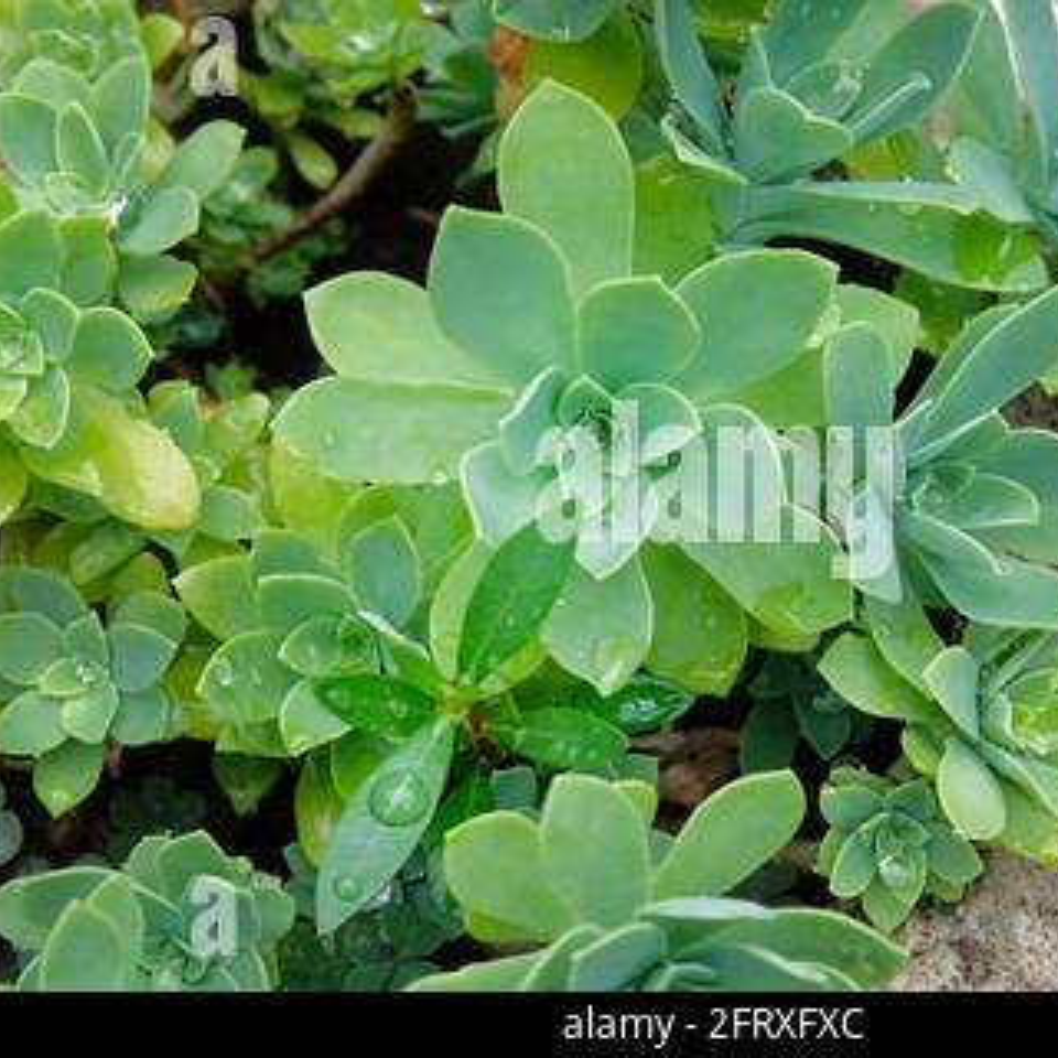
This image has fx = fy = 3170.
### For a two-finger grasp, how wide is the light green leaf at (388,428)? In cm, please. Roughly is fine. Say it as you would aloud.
two centimetres

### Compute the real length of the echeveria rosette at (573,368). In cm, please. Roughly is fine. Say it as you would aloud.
twelve centimetres

